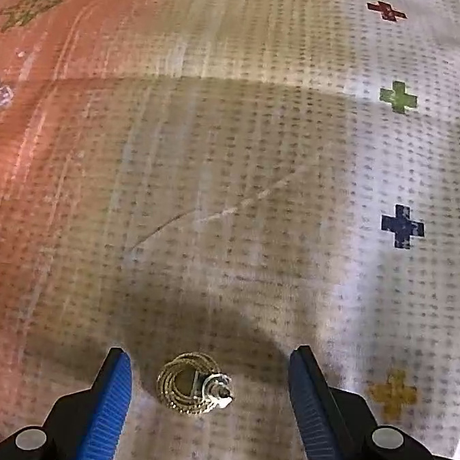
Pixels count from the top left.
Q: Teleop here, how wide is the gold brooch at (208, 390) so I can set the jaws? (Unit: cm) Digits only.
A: 2.2
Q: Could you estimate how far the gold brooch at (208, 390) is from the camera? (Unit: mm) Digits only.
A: 118
